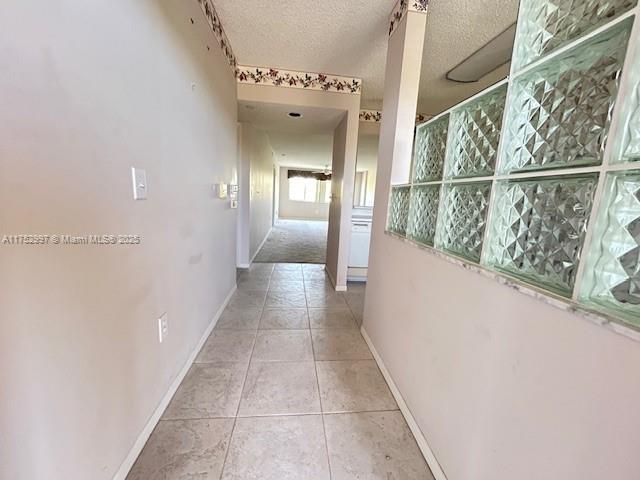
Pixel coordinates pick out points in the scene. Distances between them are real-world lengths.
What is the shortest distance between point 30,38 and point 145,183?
52 cm

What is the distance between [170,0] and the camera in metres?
1.21

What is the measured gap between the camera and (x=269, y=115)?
10.3ft

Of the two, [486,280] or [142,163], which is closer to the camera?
[486,280]

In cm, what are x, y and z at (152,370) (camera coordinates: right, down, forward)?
(-76, 59, 118)

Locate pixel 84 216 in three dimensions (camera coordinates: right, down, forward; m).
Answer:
(-0.68, -0.07, 0.76)

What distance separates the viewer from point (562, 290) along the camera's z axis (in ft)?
1.91

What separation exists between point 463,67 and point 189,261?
2.77 metres

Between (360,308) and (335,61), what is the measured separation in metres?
2.36

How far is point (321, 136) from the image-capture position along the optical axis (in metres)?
4.94

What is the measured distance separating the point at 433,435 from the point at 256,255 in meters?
3.88

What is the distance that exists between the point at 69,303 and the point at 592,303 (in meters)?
1.26

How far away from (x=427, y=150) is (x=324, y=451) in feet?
4.71

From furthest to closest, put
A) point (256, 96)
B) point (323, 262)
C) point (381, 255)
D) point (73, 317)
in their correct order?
point (323, 262) > point (256, 96) > point (381, 255) > point (73, 317)

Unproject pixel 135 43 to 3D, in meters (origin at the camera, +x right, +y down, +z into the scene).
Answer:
(-0.68, -0.73, 0.97)

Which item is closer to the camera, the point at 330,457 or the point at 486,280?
the point at 486,280

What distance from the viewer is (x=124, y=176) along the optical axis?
36.7 inches

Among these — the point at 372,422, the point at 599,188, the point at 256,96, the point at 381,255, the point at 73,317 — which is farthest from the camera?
the point at 256,96

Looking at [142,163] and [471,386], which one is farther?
[142,163]

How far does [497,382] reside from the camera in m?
0.75

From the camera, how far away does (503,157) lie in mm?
758

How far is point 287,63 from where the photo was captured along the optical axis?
98.9 inches

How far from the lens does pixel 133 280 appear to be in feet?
3.32
